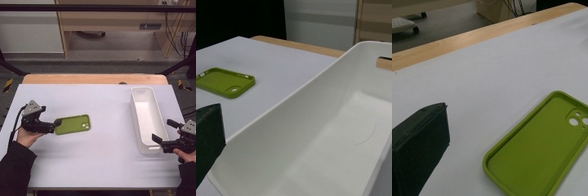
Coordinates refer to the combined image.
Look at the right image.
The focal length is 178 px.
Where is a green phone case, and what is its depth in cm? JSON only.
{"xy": [542, 145], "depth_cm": 20.8}
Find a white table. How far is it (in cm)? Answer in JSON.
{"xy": [477, 73], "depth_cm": 30.0}
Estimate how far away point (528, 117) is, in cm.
22.6
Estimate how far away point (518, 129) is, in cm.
21.9
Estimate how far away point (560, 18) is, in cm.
47.4
